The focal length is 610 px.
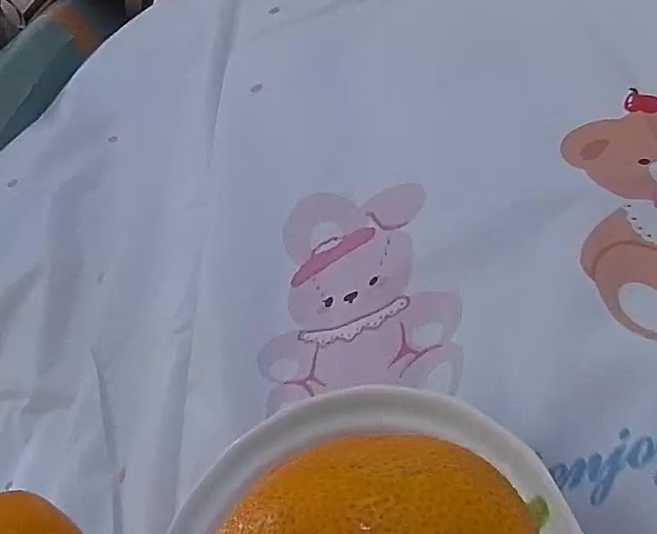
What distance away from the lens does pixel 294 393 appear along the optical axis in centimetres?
29.9

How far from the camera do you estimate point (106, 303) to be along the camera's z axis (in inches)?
16.88

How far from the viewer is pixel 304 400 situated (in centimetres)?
29.3

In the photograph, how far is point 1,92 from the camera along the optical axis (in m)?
0.60

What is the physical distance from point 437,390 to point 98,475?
21.5 centimetres

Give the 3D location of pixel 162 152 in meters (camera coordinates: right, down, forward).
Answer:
(-0.139, -0.100, 0.500)

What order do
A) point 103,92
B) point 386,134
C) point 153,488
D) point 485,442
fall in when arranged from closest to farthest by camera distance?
1. point 485,442
2. point 153,488
3. point 386,134
4. point 103,92

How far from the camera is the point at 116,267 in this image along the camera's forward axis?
0.45 m

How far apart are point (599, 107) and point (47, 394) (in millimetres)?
402

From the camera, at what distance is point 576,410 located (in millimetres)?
206

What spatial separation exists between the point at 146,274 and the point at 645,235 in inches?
12.53

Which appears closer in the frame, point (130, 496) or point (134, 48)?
point (130, 496)

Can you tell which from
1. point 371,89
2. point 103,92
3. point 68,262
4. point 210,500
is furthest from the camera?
point 103,92

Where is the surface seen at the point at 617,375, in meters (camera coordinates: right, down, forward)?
(0.105, 0.036, 0.203)

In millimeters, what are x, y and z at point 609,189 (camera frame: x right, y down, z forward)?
(122, -39, 251)

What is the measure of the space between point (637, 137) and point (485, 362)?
13.1 centimetres

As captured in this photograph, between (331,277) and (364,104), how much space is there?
133 mm

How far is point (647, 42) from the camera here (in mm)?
290

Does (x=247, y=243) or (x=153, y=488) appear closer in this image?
(x=153, y=488)

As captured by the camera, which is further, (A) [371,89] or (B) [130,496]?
(A) [371,89]

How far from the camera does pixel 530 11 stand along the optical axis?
361mm

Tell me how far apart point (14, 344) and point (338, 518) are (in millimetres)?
436

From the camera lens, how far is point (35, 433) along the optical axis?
1.301 ft
